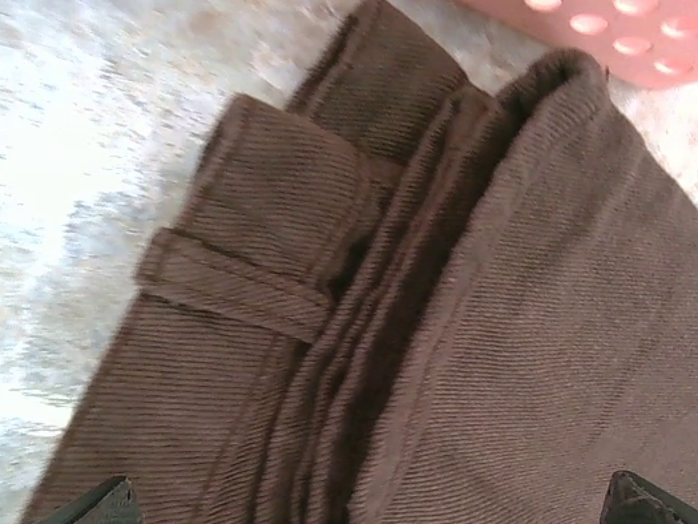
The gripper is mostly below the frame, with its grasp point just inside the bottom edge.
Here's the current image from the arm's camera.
The gripper needs to line up with the pink basket @ 654,43; what side-to-side move does that take, in meters? Roughly is fine.
Right 0.07 meters.
Approach-axis distance from fingertips to the pink basket @ 654,43, please. Answer in meters. Roughly is fine.
Roughly 0.08 meters.
Looking through the wrist camera, do I go up or down to face the pink basket @ 654,43 head-on?
Up.
